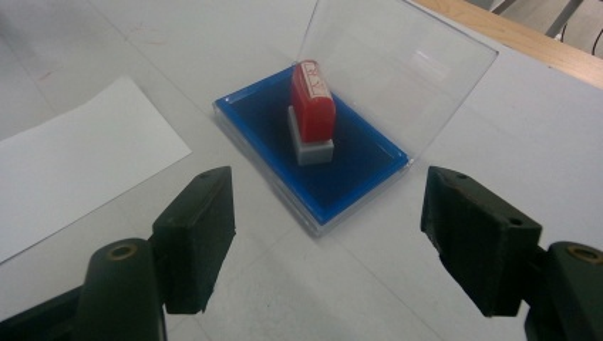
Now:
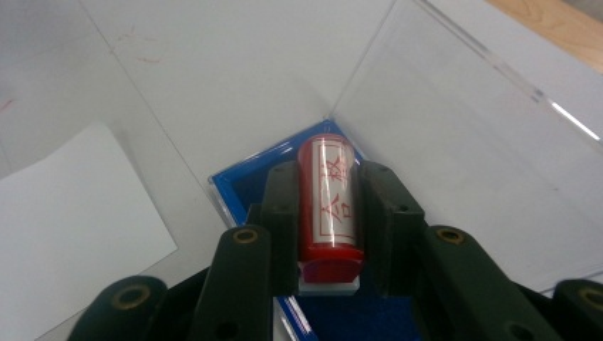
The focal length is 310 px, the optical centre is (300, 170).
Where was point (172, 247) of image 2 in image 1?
[188, 151]
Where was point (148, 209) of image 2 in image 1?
[167, 130]
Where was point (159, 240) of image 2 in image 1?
[178, 148]
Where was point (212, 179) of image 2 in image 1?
[215, 103]
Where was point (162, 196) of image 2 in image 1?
[177, 123]
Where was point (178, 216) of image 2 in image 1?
[190, 133]
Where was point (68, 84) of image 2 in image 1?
[94, 60]
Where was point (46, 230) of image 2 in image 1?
[90, 148]
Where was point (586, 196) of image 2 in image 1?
[480, 105]
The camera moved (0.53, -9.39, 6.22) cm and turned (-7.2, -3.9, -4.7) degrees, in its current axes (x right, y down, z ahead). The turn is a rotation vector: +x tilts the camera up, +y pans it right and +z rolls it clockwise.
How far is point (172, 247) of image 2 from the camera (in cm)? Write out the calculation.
In image 1: (188, 151)
Lens distortion: small
Corrected for the turn = (188, 151) rotated by (7.2, 3.9, 4.7) degrees = (213, 104)
Parallax in y = 104 − 247 = -143 px
Pixels from centre = 104 − 170 = -66 px
Depth = (focal length × move down − pixels from centre × move ahead) / parallax = (310 × (-9.39) − (-66) × 6.22) / (-143) = (-2910.9 − (-410.52)) / (-143) = -2500.38 / (-143) = 17.5 cm
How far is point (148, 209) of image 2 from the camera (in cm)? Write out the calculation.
In image 1: (167, 130)
Lens distortion: small
Corrected for the turn = (167, 130) rotated by (7.2, 3.9, 4.7) degrees = (193, 81)
Parallax in y = 81 − 209 = -128 px
Pixels from centre = 81 − 170 = -89 px
Depth = (focal length × move down − pixels from centre × move ahead) / parallax = (310 × (-9.39) − (-89) × 6.22) / (-128) = (-2910.9 − (-553.58)) / (-128) = -2357.32 / (-128) = 18.4 cm
